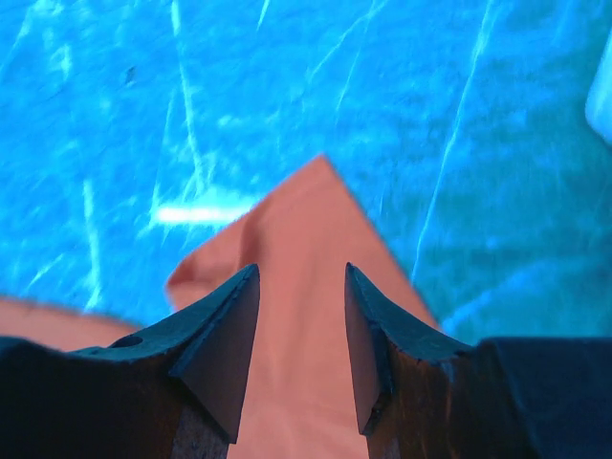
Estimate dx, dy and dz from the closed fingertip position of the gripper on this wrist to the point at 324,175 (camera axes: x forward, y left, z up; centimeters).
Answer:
(10.7, -1.3, 5.4)

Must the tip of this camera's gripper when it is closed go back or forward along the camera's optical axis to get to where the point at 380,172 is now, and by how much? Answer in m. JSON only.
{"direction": "forward", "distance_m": 0.100}

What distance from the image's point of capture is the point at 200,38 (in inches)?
10.79

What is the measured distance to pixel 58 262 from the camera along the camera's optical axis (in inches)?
11.98

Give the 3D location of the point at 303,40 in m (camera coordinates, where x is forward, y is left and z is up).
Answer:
(0.258, 0.007, 0.129)

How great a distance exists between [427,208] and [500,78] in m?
0.092

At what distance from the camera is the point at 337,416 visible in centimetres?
25.6

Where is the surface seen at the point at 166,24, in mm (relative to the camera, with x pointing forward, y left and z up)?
(279, 110, 152)

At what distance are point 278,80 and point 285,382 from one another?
8.33 inches

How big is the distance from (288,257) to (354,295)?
153 millimetres

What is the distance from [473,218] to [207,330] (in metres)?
0.200

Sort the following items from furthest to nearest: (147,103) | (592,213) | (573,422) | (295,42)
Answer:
(147,103) > (295,42) > (592,213) > (573,422)

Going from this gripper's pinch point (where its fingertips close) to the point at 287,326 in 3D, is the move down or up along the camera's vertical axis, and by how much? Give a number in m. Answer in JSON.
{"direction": "down", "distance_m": 0.051}

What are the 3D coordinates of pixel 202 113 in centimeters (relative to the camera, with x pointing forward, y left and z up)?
(27.5, 8.2, 8.4)

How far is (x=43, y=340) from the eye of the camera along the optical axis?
0.309 meters

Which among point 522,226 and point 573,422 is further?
point 522,226

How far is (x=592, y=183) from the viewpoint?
0.223 metres

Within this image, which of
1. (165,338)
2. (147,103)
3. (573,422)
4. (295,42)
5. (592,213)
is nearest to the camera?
(573,422)

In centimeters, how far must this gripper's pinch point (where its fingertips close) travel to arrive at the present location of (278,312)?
12.4

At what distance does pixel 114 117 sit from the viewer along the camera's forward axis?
0.290 metres

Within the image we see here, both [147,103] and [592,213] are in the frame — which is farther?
[147,103]

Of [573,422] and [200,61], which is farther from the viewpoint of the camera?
[200,61]

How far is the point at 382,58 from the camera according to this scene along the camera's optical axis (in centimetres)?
24.7

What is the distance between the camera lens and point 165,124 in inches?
11.06

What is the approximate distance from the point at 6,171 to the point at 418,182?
33.5 cm

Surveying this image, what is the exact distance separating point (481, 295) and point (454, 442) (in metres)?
0.216

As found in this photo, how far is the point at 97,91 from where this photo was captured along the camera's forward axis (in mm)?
293
